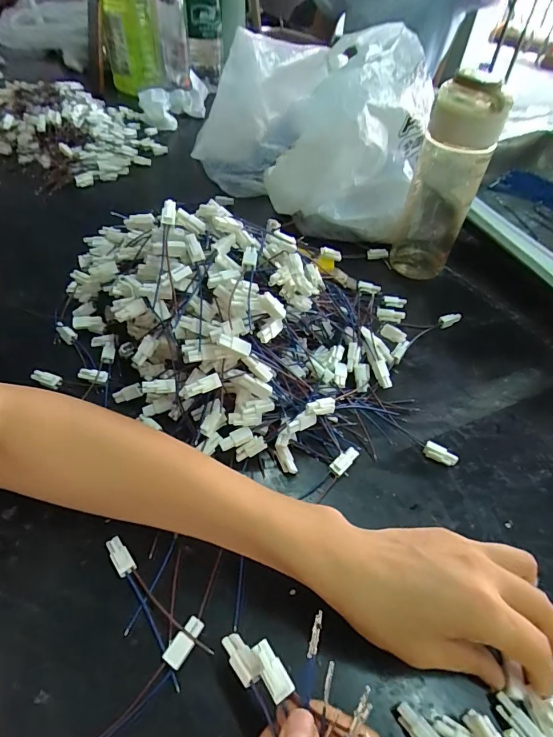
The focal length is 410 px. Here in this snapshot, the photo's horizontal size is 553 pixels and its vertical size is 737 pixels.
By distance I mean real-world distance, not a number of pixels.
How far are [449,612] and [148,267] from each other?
308 millimetres

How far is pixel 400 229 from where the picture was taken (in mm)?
510

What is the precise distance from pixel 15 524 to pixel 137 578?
0.10 meters

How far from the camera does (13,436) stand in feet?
0.77

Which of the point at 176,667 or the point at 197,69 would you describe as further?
the point at 197,69

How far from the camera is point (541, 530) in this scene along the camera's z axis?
0.30 meters

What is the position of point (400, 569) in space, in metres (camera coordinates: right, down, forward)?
(0.065, 0.106, 0.218)

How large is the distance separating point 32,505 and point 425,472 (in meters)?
0.29

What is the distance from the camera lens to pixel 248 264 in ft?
1.02

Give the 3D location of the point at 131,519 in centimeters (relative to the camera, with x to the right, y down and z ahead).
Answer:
(-9.1, 9.5, 26.0)

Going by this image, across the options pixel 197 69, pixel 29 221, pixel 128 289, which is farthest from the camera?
pixel 197 69

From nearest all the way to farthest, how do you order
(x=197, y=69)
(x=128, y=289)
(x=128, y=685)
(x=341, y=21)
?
(x=128, y=685) < (x=128, y=289) < (x=197, y=69) < (x=341, y=21)

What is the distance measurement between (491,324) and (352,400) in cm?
22.1

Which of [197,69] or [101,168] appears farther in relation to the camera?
[197,69]

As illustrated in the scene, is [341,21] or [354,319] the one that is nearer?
[354,319]

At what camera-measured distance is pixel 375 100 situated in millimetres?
464

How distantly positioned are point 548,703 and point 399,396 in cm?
22.0

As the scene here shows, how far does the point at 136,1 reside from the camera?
33.77 inches

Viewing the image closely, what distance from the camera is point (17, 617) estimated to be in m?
0.25

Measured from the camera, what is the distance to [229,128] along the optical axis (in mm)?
567

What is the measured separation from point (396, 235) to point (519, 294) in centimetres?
16.0

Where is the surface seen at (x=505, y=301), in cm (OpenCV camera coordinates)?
(26.8, -7.9, 48.5)

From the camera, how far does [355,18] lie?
1.36m
